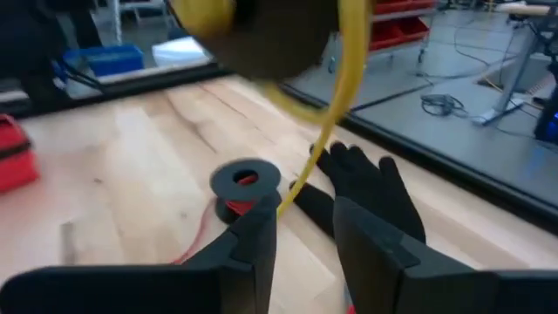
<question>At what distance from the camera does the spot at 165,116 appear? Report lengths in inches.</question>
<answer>19in</answer>
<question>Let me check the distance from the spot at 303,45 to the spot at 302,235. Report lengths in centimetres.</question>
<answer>20cm</answer>
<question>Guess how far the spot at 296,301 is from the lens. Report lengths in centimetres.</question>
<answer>20cm</answer>
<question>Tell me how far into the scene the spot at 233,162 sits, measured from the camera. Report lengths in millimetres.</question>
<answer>292mm</answer>
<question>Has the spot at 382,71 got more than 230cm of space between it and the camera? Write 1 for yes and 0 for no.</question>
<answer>1</answer>
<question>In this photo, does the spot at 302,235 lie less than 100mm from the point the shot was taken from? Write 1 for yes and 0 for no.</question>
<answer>0</answer>
